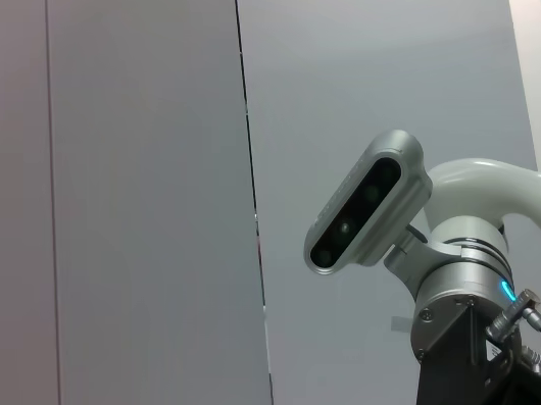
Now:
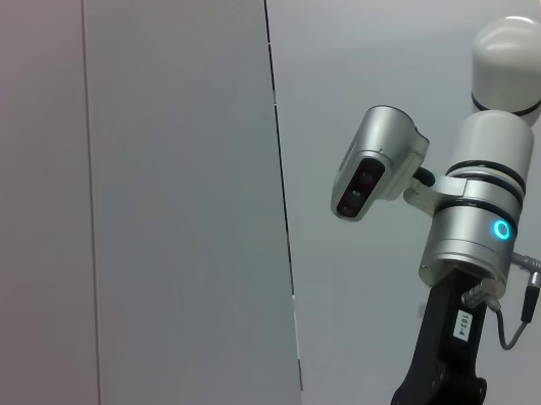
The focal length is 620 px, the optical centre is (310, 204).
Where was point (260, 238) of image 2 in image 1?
[231, 248]
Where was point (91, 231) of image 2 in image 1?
[55, 240]
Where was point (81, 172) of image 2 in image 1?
[45, 179]
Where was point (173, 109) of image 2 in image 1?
[142, 116]
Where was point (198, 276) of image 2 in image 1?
[167, 288]
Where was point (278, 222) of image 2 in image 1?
[249, 233]
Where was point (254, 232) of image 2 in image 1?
[225, 242]
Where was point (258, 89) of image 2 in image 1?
[230, 97]
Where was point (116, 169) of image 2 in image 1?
[83, 177]
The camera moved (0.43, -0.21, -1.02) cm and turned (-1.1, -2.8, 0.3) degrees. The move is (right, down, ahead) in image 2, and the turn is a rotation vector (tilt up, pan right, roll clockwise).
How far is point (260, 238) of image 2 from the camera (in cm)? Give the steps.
Match in image 1: (231, 248)
Lens distortion: small
With the camera's turn undone = (231, 248) rotated by (1.1, 2.8, -0.3) degrees = (262, 236)
Parallax in x = 262 - 260 = 2 px, too small to triangulate
Estimated depth ≈ 88.6 cm
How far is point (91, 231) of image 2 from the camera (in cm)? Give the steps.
Match in image 1: (55, 240)
Lens distortion: small
With the camera's turn undone = (55, 240) rotated by (1.1, 2.8, -0.3) degrees = (90, 229)
Parallax in y = 229 - 231 = -2 px, too small to triangulate
Estimated depth ≈ 56.6 cm
